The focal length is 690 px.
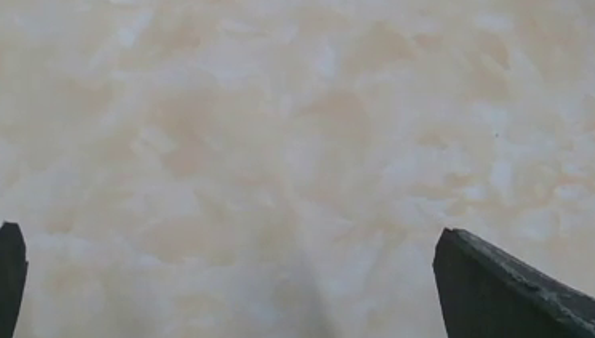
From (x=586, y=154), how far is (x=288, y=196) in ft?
0.374

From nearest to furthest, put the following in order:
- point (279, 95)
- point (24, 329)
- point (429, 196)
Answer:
point (24, 329)
point (429, 196)
point (279, 95)

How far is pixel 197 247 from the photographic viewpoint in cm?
23.7

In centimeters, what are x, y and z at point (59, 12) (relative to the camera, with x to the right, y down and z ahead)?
(-10.5, -6.9, 29.5)

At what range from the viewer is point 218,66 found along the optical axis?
0.282 m

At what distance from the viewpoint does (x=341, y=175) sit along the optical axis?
257 millimetres

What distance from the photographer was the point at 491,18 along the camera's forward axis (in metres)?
0.305

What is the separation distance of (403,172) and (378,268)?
0.133 ft

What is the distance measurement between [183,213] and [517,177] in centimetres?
12.3

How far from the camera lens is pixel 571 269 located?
241 mm

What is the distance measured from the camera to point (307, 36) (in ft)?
0.966

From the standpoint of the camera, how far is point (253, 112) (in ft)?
0.886

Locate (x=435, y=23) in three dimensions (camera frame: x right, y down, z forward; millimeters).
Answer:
(59, -63, 302)

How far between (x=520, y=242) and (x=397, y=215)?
4.3 cm

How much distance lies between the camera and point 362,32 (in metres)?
0.297

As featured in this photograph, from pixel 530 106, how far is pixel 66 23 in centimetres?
19.6

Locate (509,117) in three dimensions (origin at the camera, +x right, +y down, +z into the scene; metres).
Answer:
(0.082, -0.020, 0.276)

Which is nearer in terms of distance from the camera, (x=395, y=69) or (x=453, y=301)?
(x=453, y=301)

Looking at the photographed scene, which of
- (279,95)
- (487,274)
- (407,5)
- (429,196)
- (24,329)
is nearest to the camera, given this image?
(487,274)

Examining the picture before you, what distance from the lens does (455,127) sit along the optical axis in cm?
27.2

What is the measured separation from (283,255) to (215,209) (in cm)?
3.0

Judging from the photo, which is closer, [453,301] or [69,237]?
[453,301]

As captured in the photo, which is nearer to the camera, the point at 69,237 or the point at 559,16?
the point at 69,237
